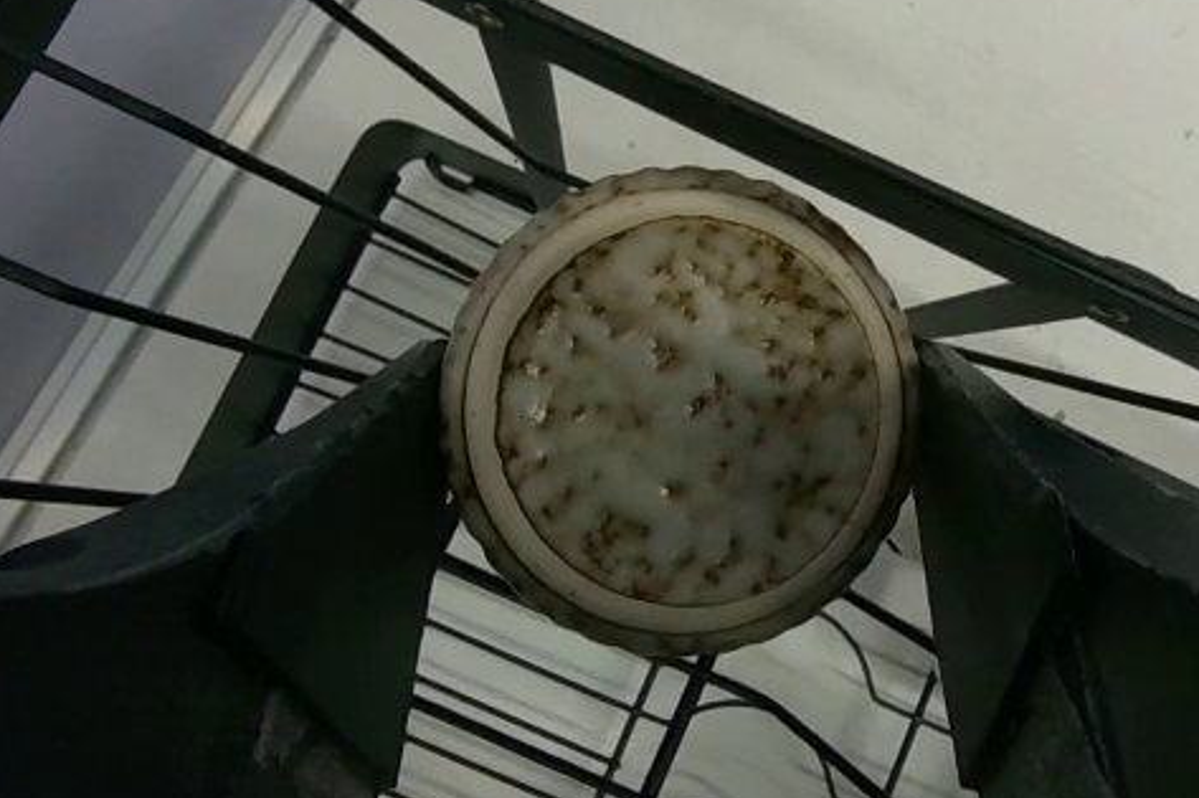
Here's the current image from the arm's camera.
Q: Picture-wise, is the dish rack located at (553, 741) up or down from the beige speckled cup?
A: down
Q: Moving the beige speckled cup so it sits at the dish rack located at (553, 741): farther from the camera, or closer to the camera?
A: farther
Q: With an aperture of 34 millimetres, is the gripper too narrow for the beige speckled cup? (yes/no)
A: Yes.
